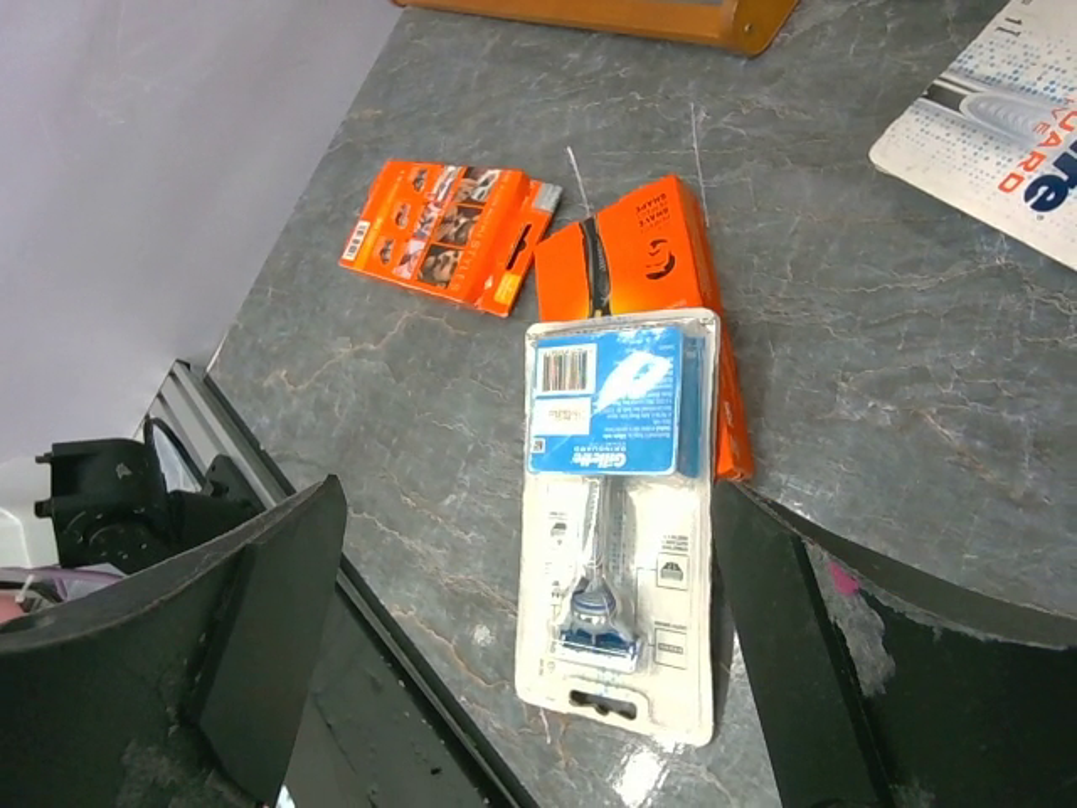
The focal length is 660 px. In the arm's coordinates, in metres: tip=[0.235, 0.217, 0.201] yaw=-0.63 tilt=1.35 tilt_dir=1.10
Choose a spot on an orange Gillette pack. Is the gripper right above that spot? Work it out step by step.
Orange Gillette pack: at (443, 231)
Spot straight below the gripper: (784, 595)
Offset right in the picture ≈ -0.191 m
Offset up in the picture ≈ 0.273 m
Picture right, in the arm's axes = (cos(yaw), sin(yaw)) = (cos(-0.63), sin(-0.63)) = (0.808, -0.589)
Picture up, in the arm's axes = (-sin(yaw), cos(yaw)) = (0.589, 0.808)
Move = offset right · picture right + offset up · picture up = -0.191 · (0.808, -0.589) + 0.273 · (0.589, 0.808) = (0.006, 0.333) m
New position = tip + move = (0.235, 0.217) + (0.006, 0.333) = (0.241, 0.550) m
Distance to move = √(0.006² + 0.333²) = 0.333 m
Lined up (within 0.02 m)? 0.333 ≥ 0.02, so no
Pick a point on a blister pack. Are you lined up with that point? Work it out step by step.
Blister pack: at (615, 559)
Spot straight below the gripper: (784, 595)
Offset right in the picture ≈ -0.070 m
Offset up in the picture ≈ 0.021 m
Picture right, in the arm's axes = (cos(yaw), sin(yaw)) = (cos(-0.63), sin(-0.63)) = (0.808, -0.589)
Picture up, in the arm's axes = (-sin(yaw), cos(yaw)) = (0.589, 0.808)
Move = offset right · picture right + offset up · picture up = -0.070 · (0.808, -0.589) + 0.021 · (0.589, 0.808) = (-0.044, 0.058) m
New position = tip + move = (0.235, 0.217) + (-0.044, 0.058) = (0.191, 0.275) m
Distance to move = √((-0.044)² + 0.058²) = 0.073 m
Lined up (within 0.02 m)? 0.073 ≥ 0.02, so no
